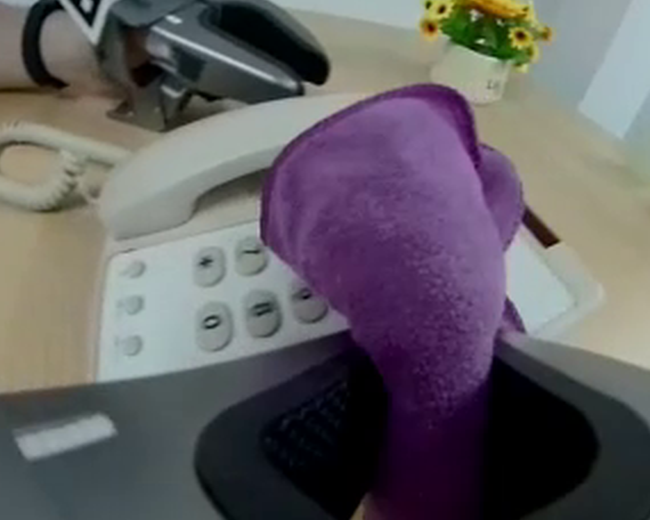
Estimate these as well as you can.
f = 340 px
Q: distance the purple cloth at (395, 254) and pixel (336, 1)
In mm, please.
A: ~839 millimeters
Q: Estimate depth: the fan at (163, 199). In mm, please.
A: not in this picture
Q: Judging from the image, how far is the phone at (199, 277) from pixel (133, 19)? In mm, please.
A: ~158 millimeters
